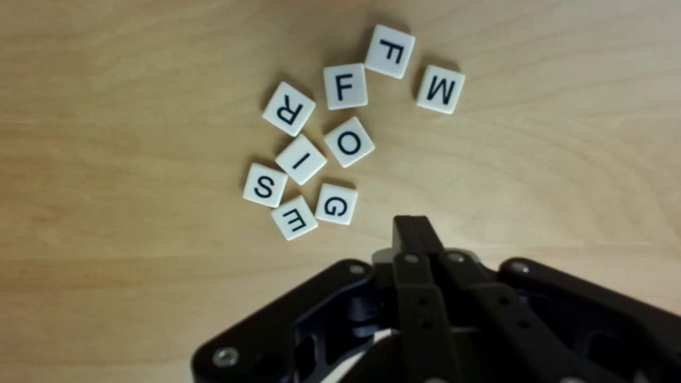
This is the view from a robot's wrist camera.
**Question:** If I'm looking through this camera, how far away is point (544, 225)?
(A) 21.4 centimeters (B) 31.0 centimeters
**Answer:** (A) 21.4 centimeters

**Question:** I want to know how far the letter tiles located at (349, 142) is from the camera.
(A) 36.6 centimeters (B) 18.8 centimeters
**Answer:** (B) 18.8 centimeters

**Question:** Work out how far the table located at (107, 302) is from the letter tiles located at (349, 142).
(A) 32.0 centimeters (B) 4.0 centimeters (C) 16.0 centimeters (D) 7.9 centimeters
**Answer:** (C) 16.0 centimeters

**Question:** At what distance from the camera does point (254, 293) appear?
(A) 44.9 centimeters (B) 21.7 centimeters (C) 92.7 centimeters (D) 10.5 centimeters
**Answer:** (B) 21.7 centimeters

**Question:** How far is point (35, 159) to point (254, 293)?
(A) 20.0 centimeters (B) 12.4 centimeters (C) 32.0 centimeters (D) 51.3 centimeters
**Answer:** (B) 12.4 centimeters

